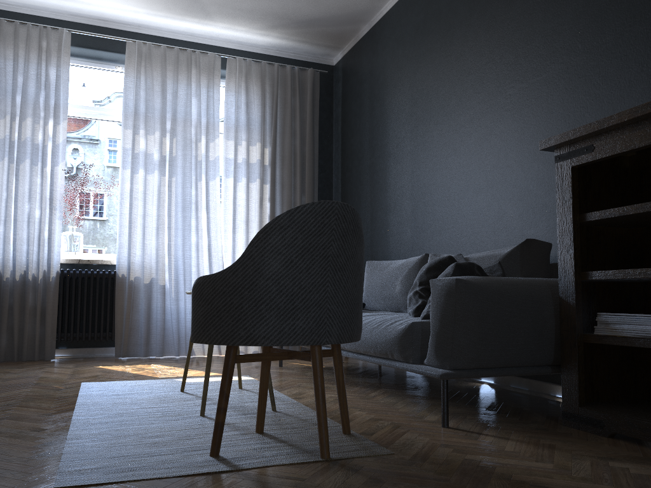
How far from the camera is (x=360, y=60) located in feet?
17.3

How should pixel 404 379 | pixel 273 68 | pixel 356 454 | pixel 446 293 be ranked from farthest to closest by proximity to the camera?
pixel 273 68 → pixel 404 379 → pixel 446 293 → pixel 356 454

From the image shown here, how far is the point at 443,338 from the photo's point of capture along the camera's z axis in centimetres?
224

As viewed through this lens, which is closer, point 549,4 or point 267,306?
point 267,306

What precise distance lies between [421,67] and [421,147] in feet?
2.03

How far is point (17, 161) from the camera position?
14.9 ft

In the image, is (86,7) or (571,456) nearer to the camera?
(571,456)

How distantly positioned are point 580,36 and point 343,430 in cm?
222

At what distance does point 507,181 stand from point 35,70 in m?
3.90

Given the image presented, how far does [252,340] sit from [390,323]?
3.65 feet

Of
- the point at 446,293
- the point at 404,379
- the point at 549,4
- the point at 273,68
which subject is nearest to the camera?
the point at 446,293

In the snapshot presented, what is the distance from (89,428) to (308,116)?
3.99 m

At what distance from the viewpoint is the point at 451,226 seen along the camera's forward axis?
12.4 feet

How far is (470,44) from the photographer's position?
366cm

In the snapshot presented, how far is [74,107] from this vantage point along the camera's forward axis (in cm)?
512

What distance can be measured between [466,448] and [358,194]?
3.52 m

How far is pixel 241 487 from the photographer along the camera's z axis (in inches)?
59.0

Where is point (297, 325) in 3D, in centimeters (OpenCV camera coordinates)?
(-9, 23, 175)

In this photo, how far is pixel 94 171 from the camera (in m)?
5.16

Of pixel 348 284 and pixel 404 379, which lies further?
pixel 404 379

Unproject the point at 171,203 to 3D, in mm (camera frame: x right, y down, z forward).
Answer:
(-1352, -435, 4965)

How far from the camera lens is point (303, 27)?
519 centimetres

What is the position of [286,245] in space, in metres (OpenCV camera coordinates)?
(-0.12, -0.02, 1.74)
